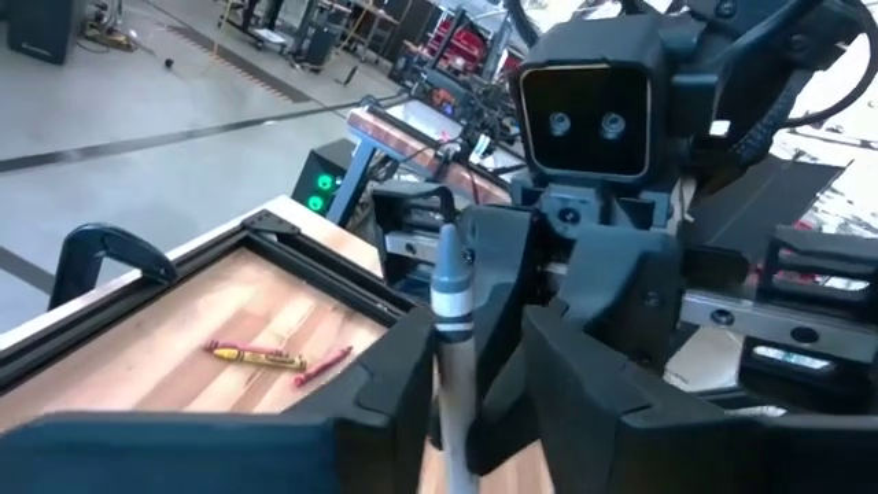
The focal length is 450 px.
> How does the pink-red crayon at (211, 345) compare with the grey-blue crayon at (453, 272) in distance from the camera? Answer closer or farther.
farther
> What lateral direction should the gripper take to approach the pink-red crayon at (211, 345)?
left
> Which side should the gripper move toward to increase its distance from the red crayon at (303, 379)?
right
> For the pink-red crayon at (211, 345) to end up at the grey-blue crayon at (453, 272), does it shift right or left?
right
